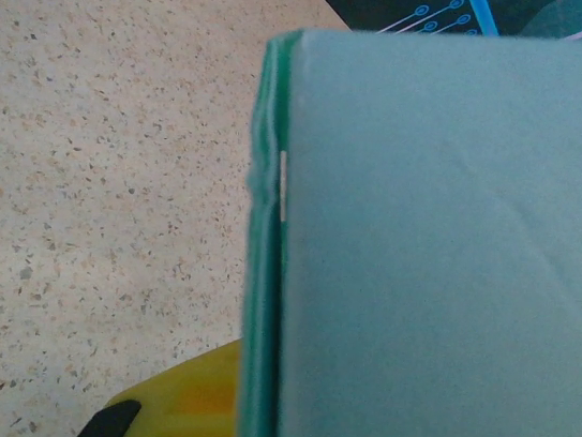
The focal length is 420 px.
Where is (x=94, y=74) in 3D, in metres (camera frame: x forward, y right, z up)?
(0.199, -0.097, 0.071)

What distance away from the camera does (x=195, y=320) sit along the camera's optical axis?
219 mm

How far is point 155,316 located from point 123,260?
0.031 m

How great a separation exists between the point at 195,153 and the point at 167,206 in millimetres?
42

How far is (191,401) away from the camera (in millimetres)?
69

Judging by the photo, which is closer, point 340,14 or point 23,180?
point 23,180

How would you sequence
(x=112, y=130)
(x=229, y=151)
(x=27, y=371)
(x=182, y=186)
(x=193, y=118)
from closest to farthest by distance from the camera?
(x=27, y=371) < (x=112, y=130) < (x=182, y=186) < (x=193, y=118) < (x=229, y=151)

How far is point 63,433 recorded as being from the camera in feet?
0.507

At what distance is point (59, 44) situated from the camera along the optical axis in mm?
186

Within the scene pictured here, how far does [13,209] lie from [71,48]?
0.278 ft

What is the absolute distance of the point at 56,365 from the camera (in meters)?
0.157

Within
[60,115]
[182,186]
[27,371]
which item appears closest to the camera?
[27,371]

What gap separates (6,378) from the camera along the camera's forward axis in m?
0.143

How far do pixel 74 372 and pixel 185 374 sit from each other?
0.118 m

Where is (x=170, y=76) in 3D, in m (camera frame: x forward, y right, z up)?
(0.243, -0.072, 0.085)

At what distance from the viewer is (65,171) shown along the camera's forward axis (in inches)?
6.96

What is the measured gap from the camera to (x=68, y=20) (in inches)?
7.58

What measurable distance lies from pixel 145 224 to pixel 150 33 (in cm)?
11.5

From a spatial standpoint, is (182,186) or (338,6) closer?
(182,186)

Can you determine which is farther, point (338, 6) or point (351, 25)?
point (351, 25)

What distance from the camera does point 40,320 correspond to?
0.511 ft

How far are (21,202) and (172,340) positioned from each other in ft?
0.304

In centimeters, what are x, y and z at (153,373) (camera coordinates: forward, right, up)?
(19.2, -6.3, -7.1)
